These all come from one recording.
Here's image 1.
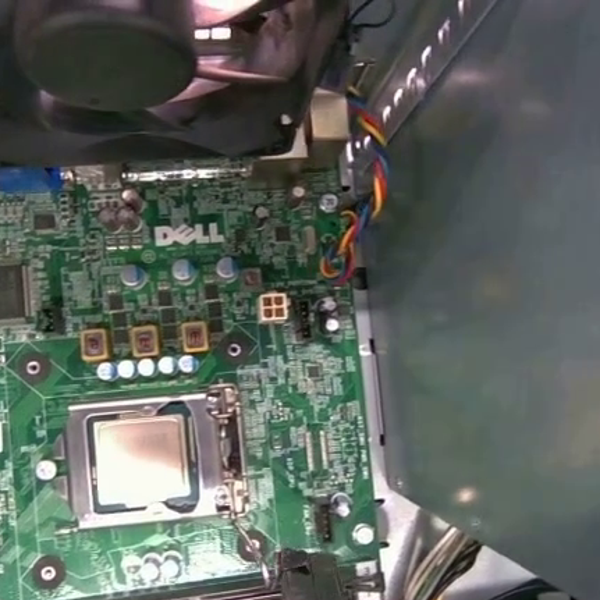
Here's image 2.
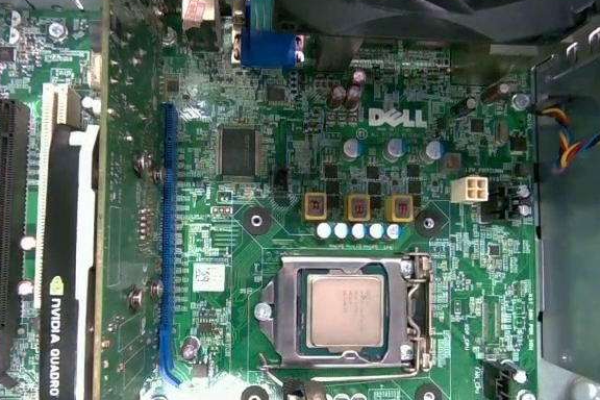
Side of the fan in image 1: left.
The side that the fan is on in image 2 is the right.
